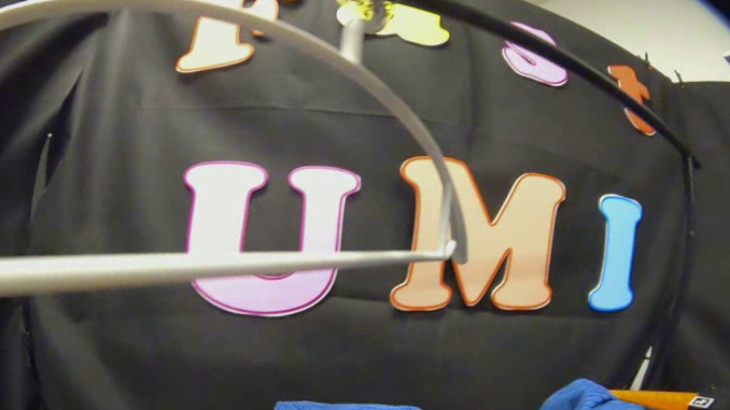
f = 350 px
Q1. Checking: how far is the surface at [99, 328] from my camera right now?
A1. Maybe 45 cm.

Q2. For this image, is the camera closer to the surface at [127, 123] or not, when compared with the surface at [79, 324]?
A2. No.

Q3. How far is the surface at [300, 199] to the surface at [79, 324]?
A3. 50 cm

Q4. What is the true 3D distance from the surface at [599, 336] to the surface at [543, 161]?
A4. Estimated: 42 cm.

